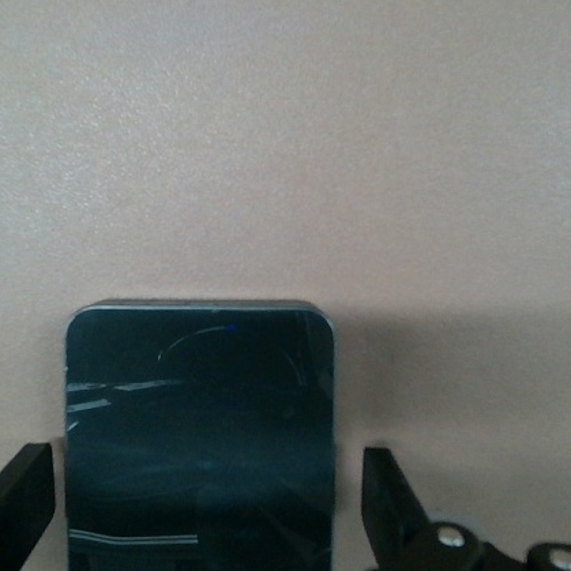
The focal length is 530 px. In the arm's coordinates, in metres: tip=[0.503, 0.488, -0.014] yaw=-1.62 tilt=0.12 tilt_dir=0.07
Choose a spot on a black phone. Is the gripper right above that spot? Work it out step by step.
Black phone: pixel (201, 444)
Spot straight below the gripper: (212, 459)
Error right in the image ~ -0.002 m
Error up in the image ~ 0.012 m
Image right, in the arm's axes = (cos(yaw), sin(yaw)) = (cos(-1.62), sin(-1.62)) = (-0.049, -0.999)
Image up, in the arm's axes = (-sin(yaw), cos(yaw)) = (0.999, -0.049)
Move = error right * image right + error up * image up = -0.002 * (-0.049, -0.999) + 0.012 * (0.999, -0.049) = (0.012, 0.001) m
Goal = tip + move = (0.503, 0.488) + (0.012, 0.001) = (0.515, 0.489) m
Length of the move = sqrt(0.012**2 + 0.001**2) = 0.012 m
Lined up (within 0.02 m)? 0.012 < 0.02, so yes
